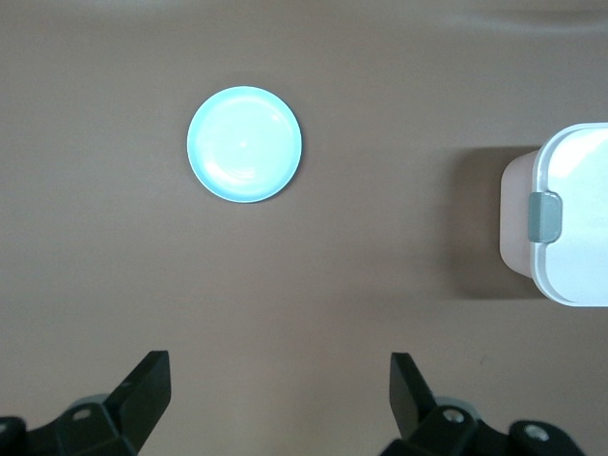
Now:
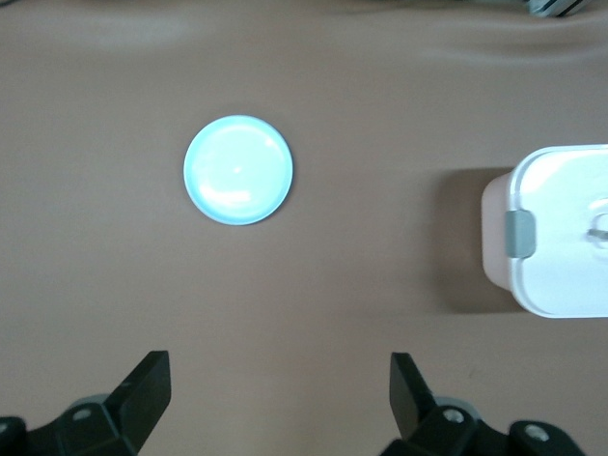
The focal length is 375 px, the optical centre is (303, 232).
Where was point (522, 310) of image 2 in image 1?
[542, 297]
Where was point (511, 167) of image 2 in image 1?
[535, 146]
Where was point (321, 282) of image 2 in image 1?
[330, 264]
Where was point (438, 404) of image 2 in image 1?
on the gripper
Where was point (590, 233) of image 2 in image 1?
out of view
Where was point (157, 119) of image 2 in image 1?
[159, 89]
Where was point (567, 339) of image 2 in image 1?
[585, 328]
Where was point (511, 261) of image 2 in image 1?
[534, 246]
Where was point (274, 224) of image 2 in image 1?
[281, 202]
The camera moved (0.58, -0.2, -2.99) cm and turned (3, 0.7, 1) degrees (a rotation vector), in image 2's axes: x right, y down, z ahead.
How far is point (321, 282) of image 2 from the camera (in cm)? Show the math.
Same point in image 1: (330, 264)
Lens distortion: small
With the camera's turn undone = (330, 264) rotated by (-3, -0.7, -1) degrees = (326, 283)
Shift in x = 326 - 321 = 5 px, too small to triangulate
Estimated depth ≈ 66.2 cm
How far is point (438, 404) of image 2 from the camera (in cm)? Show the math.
Same point in image 1: it moves with the camera, so can't triangulate
Estimated depth ≈ 11.5 cm
